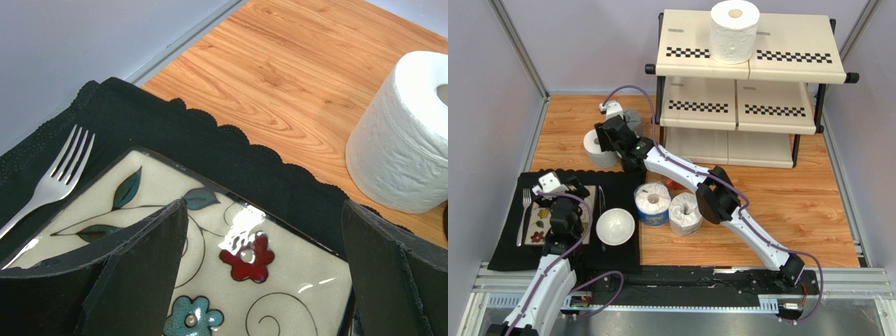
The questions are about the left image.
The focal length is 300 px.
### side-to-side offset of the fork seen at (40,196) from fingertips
Left 0.174 metres

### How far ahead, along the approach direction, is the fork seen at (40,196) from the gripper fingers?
0.050 metres

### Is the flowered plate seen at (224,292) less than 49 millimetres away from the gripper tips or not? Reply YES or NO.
NO

